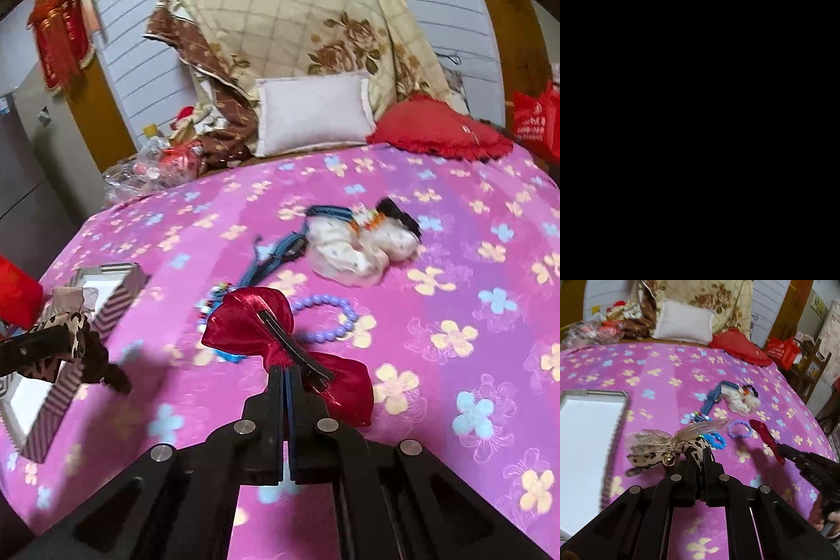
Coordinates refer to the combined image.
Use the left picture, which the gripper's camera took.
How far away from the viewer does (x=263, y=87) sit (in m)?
0.842

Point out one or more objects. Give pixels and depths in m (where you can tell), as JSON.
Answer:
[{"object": "white scrunchie", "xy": [361, 246], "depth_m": 0.265}, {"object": "red satin bow", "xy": [257, 321], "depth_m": 0.143}, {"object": "purple bead bracelet", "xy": [328, 316]}]

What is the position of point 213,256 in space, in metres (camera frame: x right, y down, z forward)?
(-0.094, -0.034, 0.370)

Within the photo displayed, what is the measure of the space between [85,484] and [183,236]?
413mm

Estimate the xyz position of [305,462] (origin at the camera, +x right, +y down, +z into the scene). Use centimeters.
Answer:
(0.8, 5.2, 6.3)

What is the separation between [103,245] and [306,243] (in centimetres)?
57.0

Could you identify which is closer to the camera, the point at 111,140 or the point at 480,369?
the point at 480,369

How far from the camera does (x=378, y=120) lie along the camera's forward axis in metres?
0.735

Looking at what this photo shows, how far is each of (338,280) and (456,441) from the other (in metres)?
0.189

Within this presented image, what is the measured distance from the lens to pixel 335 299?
0.246m

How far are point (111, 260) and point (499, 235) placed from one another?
2.291ft

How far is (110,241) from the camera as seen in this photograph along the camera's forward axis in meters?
0.596

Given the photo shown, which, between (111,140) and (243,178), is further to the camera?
(111,140)

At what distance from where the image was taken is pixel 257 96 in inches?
33.55

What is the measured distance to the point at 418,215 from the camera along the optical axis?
12.96 inches

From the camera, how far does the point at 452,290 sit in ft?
0.728

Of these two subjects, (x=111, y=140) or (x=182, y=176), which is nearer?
(x=182, y=176)

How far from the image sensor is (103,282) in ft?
1.363
